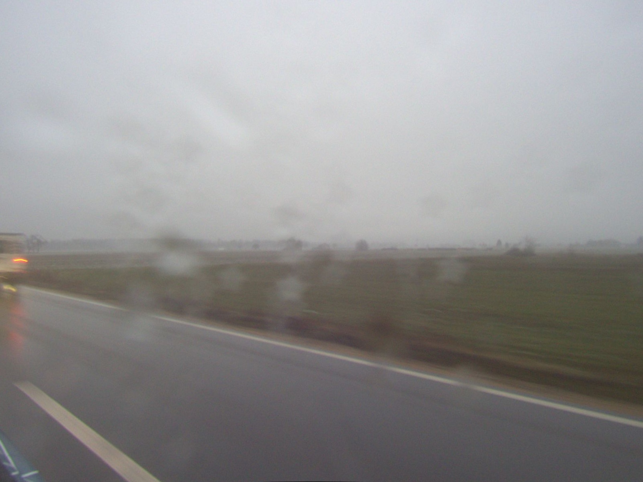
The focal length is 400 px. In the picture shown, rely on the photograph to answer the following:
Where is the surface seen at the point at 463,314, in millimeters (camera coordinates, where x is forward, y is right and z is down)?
(14915, 5273, 2654)

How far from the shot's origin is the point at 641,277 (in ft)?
106

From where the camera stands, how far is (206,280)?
31.6 m

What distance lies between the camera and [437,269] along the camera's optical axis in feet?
151

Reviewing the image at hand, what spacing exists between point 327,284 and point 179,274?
19.3 meters

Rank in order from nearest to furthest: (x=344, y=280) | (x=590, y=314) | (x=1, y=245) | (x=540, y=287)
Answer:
(x=1, y=245), (x=590, y=314), (x=540, y=287), (x=344, y=280)

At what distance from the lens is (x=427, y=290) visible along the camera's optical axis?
23.5m

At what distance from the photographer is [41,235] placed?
43.6 feet

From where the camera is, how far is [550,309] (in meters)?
15.5

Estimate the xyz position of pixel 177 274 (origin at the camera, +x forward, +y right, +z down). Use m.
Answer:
(40.09, -14.50, 3.25)

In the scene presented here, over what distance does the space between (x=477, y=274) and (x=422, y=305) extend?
71.2 feet

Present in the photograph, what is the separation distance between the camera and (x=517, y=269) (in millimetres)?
42977

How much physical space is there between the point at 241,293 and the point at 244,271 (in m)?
22.0

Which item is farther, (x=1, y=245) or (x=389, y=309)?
(x=389, y=309)

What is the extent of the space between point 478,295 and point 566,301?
3964 millimetres

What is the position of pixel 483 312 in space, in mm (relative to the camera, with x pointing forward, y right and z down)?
(15360, 6163, 2656)

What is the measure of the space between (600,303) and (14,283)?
73.5ft

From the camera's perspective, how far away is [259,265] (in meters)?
56.5

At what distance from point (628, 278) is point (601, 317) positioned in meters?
23.0

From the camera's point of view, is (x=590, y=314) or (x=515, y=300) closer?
(x=590, y=314)

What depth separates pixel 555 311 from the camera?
15.1 meters

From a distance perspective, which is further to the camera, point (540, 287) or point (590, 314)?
point (540, 287)

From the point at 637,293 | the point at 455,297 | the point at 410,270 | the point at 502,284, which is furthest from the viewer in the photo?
the point at 410,270
